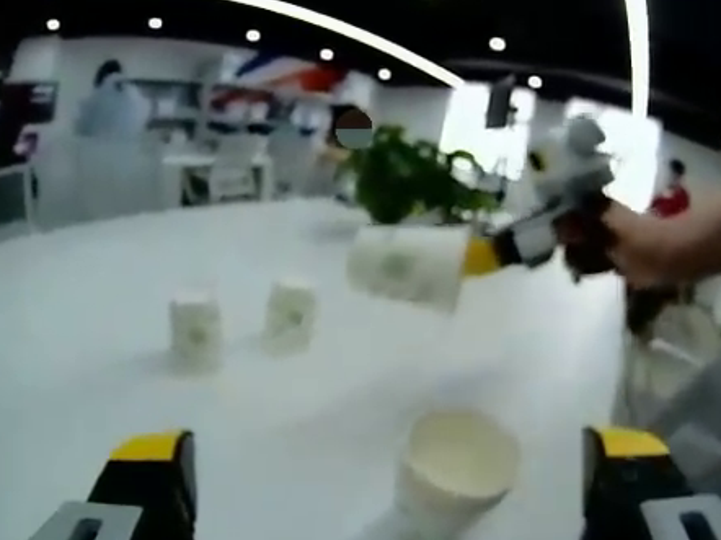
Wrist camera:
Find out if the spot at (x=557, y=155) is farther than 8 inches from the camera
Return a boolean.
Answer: True
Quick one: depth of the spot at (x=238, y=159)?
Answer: Roughly 106.9 inches
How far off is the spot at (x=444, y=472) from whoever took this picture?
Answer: Roughly 6.3 inches
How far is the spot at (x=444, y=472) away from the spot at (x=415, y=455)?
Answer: Roughly 0.7 inches
